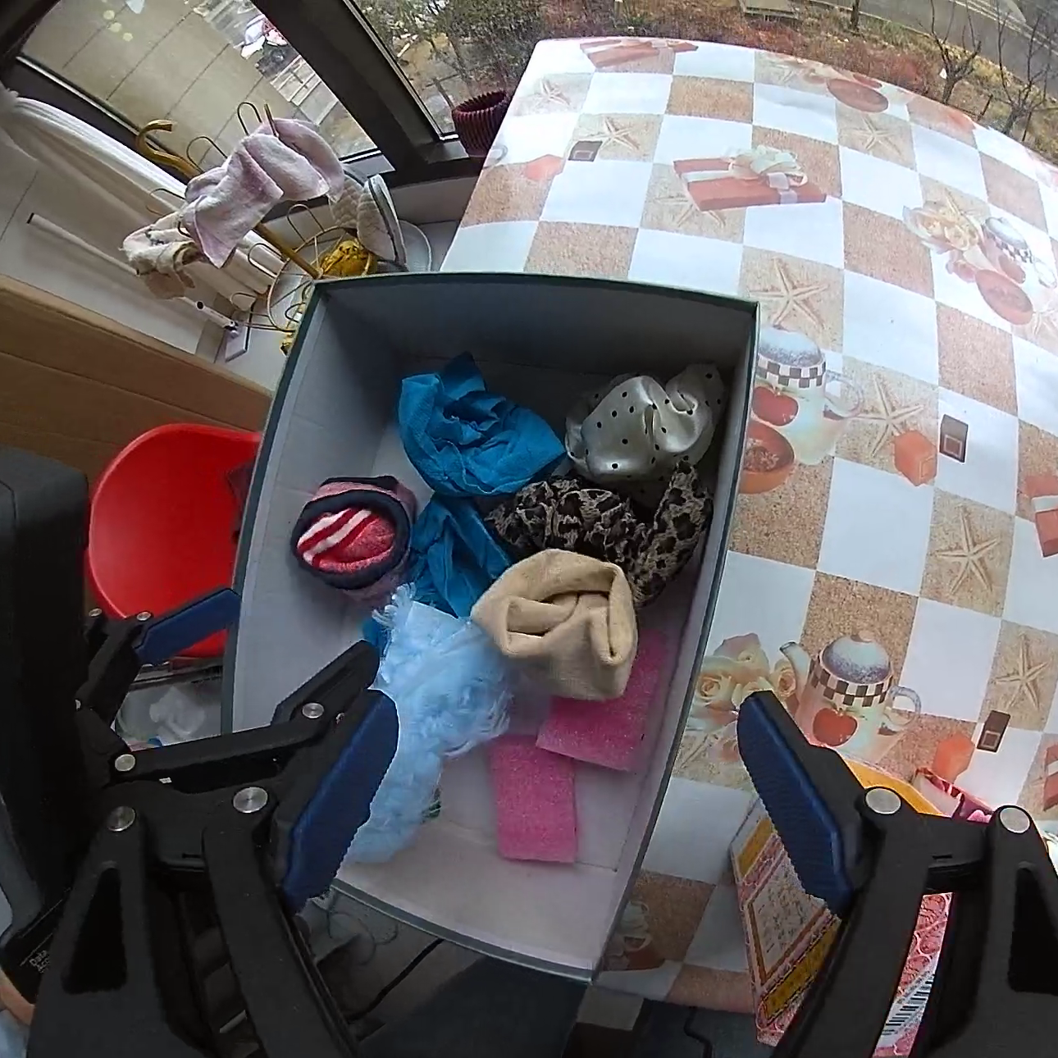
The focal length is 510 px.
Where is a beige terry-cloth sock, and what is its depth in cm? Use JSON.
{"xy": [558, 612], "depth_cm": 18.4}
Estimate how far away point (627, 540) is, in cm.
21.2
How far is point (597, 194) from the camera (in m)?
0.273
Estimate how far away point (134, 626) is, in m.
0.142
